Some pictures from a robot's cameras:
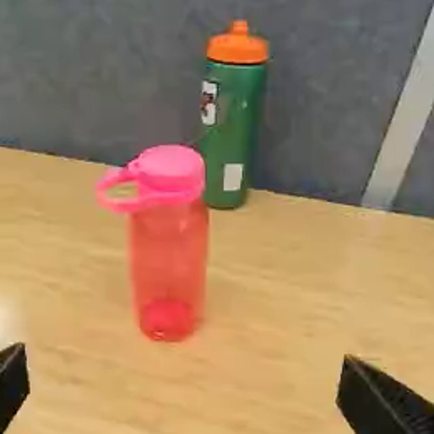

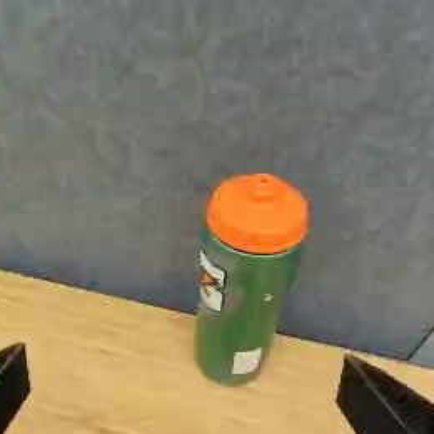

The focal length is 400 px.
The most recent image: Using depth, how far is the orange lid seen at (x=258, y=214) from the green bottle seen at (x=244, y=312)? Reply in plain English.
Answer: Close to 3.4 inches.
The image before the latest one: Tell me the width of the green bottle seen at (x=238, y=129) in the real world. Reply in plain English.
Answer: About 2.8 inches.
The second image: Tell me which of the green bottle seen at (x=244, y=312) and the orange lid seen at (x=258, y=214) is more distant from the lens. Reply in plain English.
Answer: I think the green bottle.
